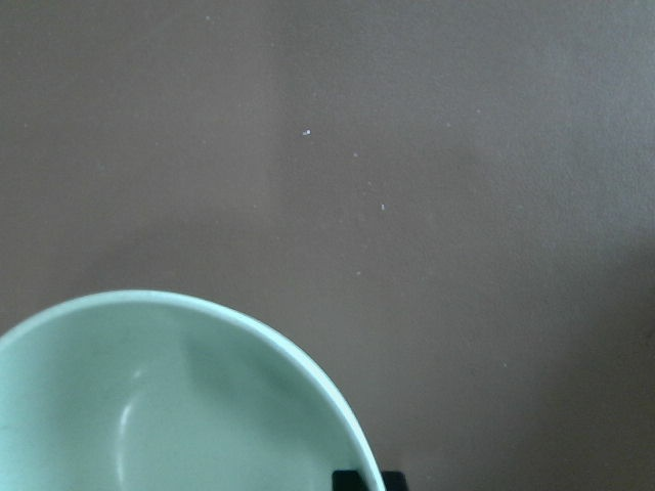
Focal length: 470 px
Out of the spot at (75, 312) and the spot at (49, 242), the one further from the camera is the spot at (49, 242).
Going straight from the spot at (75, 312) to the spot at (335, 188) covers 3.9 inches.
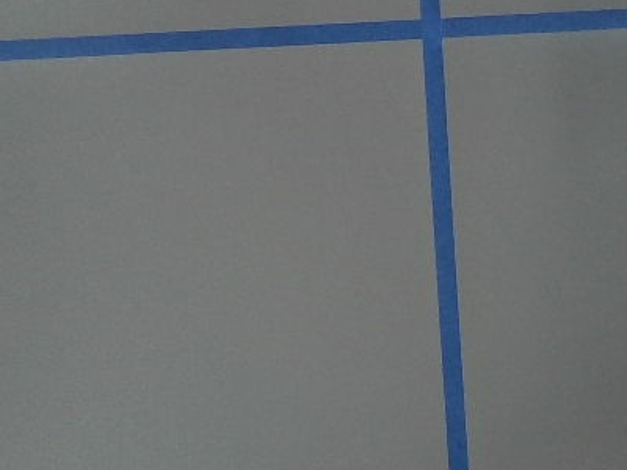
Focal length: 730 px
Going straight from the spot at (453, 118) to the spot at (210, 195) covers 5.0 inches.
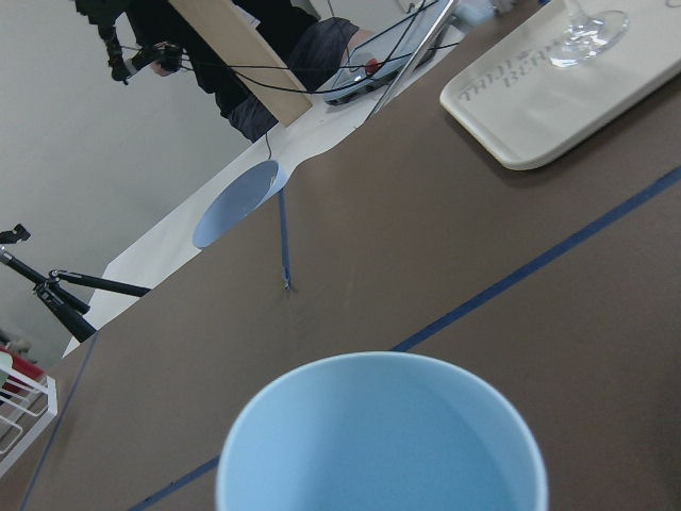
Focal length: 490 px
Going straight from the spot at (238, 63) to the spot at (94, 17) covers 12.6 inches.
